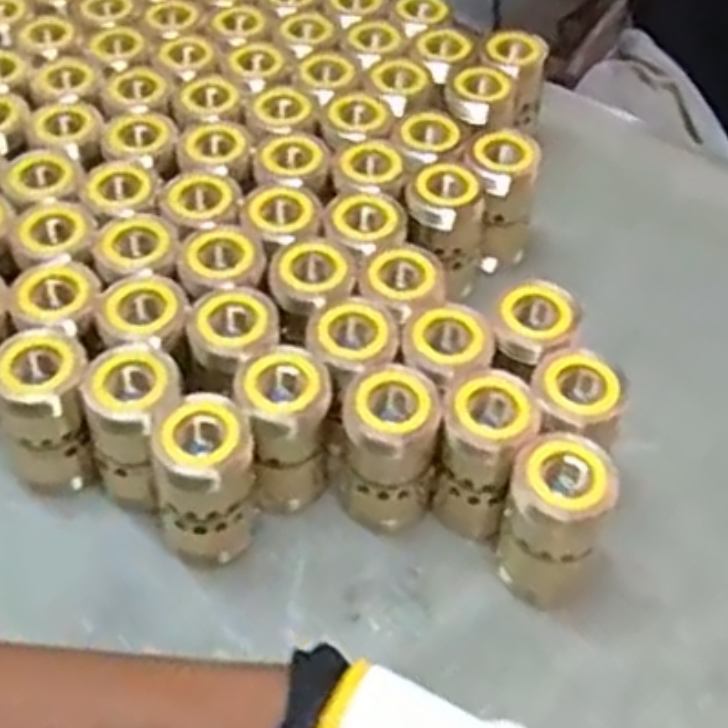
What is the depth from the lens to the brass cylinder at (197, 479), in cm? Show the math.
Opposite edges: (199, 392), (209, 566)
Real span parallel to the image plane ≈ 7.3 cm
Span in pixels = √((209 - 199)² + (566 - 392)²) = 174 px
Focal length ≈ 1080 px
Distance from the camera = focal length · real span / span in pixels = 1080 · 7.3 / 174 = 45.3 cm
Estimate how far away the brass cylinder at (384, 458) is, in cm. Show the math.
Opposite edges: (394, 364), (388, 532)
Real span parallel to the image plane ≈ 7.4 cm
Span in pixels = √((394 - 388)² + (532 - 364)²) = 168 px
Distance from the camera = focal length · real span / span in pixels = 1080 · 7.4 / 168 = 47.6 cm
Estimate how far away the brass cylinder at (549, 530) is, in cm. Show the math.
Opposite edges: (584, 437), (519, 595)
Real span parallel to the image plane ≈ 7.1 cm
Span in pixels = √((584 - 519)² + (595 - 437)²) = 171 px
Distance from the camera = focal length · real span / span in pixels = 1080 · 7.1 / 171 = 44.8 cm
